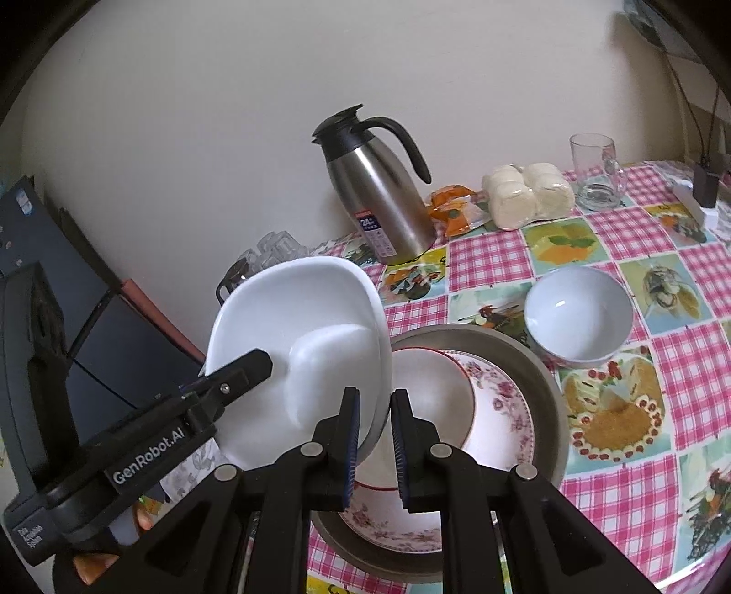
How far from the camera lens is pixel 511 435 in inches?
7.39

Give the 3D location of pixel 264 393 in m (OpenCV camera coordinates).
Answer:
(-0.065, 0.044, 0.159)

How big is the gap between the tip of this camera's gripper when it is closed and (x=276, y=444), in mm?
64

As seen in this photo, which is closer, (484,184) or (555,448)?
(555,448)

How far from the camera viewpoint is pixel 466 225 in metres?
0.426

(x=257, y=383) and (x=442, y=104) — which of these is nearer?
(x=257, y=383)

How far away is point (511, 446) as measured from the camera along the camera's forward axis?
0.181 meters

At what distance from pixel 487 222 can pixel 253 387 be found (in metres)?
0.449

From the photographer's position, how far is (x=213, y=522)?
0.046 metres

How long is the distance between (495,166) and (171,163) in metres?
0.896

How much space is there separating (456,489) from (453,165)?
60.2 centimetres

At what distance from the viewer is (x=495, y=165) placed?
1.577 ft

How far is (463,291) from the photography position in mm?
363

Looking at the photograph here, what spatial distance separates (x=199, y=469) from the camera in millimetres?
393

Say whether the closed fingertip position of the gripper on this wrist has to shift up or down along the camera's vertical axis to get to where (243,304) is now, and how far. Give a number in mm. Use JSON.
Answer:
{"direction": "up", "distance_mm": 47}

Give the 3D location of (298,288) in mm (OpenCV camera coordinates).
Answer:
(-43, -20, 162)

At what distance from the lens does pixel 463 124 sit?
1.432ft

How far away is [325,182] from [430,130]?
27.5 centimetres

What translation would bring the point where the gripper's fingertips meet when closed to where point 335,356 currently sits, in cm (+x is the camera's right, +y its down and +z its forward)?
(-2.3, -1.5, 4.6)

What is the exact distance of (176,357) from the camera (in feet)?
4.130

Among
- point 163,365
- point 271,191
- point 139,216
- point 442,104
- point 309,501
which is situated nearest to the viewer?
point 309,501

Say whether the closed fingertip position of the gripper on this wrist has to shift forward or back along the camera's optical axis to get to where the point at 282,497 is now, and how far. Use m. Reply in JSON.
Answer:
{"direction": "back", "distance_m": 0.071}

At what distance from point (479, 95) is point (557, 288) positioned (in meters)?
0.426

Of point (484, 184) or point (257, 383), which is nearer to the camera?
point (257, 383)

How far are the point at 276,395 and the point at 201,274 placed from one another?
101.6cm

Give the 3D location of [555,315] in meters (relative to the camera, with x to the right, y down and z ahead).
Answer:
(0.190, -0.007, 0.244)

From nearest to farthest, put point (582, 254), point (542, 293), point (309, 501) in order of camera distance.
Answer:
point (309, 501)
point (542, 293)
point (582, 254)
